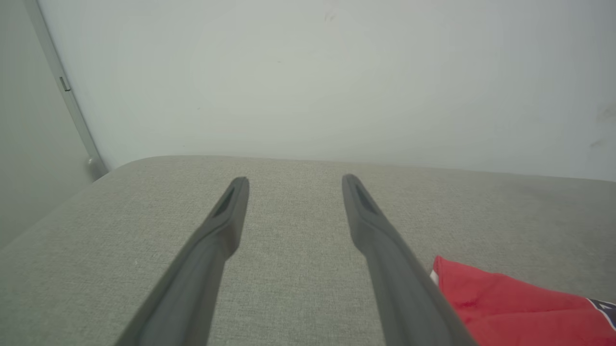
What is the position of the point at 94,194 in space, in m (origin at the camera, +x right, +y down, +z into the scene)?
(-0.329, 0.045, 0.351)

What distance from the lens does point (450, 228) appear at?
290mm

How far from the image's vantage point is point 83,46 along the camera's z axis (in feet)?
1.799

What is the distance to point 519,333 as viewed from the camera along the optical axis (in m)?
0.170

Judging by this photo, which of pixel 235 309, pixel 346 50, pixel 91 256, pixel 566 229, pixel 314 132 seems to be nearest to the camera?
pixel 235 309

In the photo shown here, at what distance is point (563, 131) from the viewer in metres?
0.578

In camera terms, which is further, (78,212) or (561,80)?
(561,80)

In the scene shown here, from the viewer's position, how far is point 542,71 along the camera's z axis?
51.7 cm

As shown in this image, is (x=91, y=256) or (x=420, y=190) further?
(x=420, y=190)

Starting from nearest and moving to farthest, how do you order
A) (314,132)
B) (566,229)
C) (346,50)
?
(566,229)
(346,50)
(314,132)

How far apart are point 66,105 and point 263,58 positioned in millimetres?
552

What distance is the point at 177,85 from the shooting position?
22.89 inches

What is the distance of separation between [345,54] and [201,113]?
391mm

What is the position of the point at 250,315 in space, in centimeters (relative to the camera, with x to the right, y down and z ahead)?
(-4.8, 12.8, 19.6)

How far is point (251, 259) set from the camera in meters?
0.244

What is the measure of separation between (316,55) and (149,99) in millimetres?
446

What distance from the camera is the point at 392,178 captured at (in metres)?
0.405

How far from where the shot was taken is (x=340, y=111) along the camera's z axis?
583mm

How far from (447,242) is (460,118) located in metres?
0.429

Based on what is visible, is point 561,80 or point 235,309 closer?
point 235,309

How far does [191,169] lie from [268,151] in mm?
256

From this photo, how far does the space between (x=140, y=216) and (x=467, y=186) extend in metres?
0.492

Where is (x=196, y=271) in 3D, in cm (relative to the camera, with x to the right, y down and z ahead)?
(-2.9, 2.8, 6.2)
